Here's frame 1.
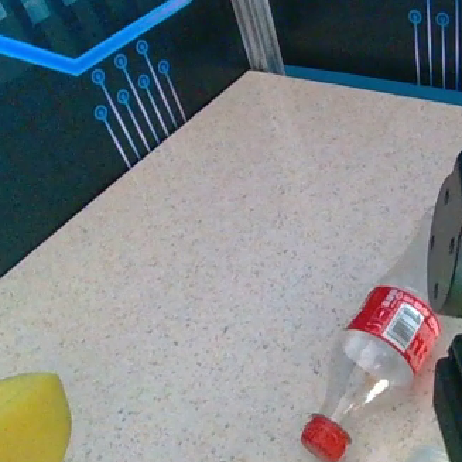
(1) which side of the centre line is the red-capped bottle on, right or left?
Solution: right
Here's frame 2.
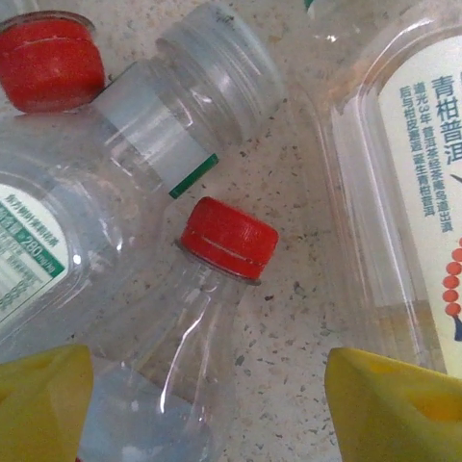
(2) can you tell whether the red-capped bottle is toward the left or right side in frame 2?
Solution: left
